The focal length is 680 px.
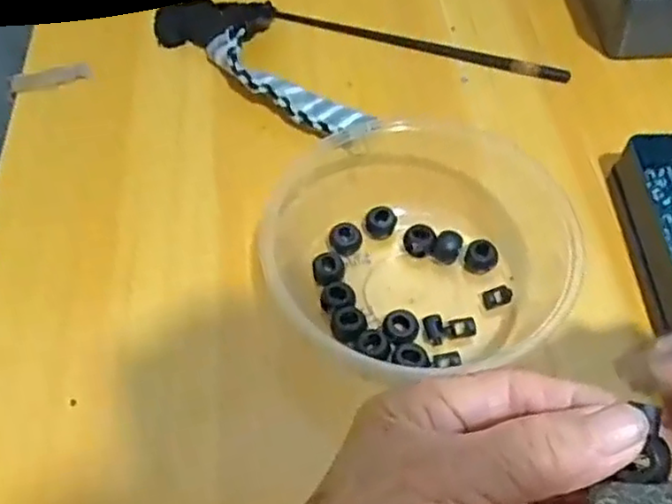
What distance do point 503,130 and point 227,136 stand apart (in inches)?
6.78

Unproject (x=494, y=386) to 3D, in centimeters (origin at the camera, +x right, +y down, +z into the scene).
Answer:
(5.2, 4.4, 22.3)

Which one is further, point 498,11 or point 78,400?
point 498,11

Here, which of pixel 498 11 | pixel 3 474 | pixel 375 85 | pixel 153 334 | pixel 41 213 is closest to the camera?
pixel 3 474

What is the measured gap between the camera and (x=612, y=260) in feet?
1.218

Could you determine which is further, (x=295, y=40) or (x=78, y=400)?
(x=295, y=40)

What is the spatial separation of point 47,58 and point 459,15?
29.2 centimetres

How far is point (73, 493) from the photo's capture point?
0.300 m

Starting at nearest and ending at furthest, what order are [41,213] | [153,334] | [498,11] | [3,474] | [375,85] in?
[3,474]
[153,334]
[41,213]
[375,85]
[498,11]

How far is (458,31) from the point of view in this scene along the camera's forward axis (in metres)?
0.480

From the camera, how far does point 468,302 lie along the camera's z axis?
0.352 metres

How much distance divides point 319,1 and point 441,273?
251 mm

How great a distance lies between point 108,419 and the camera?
0.321m

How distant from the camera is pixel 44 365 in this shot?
0.332 metres

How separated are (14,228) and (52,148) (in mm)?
63

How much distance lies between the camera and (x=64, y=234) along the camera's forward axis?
380mm

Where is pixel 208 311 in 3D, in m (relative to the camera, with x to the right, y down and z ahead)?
(-0.067, 0.031, 0.353)

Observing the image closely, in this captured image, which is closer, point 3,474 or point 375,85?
point 3,474

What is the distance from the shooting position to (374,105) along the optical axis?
1.428ft

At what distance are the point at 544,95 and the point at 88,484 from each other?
34.5 cm

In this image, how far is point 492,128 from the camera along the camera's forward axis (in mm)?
420

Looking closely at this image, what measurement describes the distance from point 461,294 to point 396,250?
0.042 metres

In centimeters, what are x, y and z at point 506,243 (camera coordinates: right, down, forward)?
(9.4, -0.5, 37.4)
